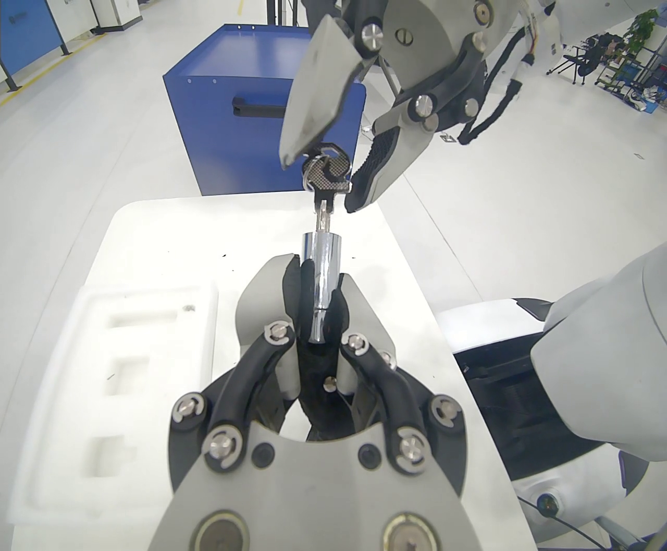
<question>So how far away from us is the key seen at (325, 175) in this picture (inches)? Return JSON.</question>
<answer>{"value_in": 4.4}</answer>
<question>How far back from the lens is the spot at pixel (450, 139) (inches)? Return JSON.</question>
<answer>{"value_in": 88.6}</answer>
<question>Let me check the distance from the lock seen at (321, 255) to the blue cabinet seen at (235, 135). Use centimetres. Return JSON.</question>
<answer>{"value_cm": 57.2}</answer>
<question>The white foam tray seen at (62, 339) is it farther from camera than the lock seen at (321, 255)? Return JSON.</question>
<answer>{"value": true}</answer>
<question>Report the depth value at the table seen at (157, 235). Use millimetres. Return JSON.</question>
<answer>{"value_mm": 502}</answer>
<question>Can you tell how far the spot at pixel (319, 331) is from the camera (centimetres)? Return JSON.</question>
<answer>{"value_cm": 10.7}</answer>
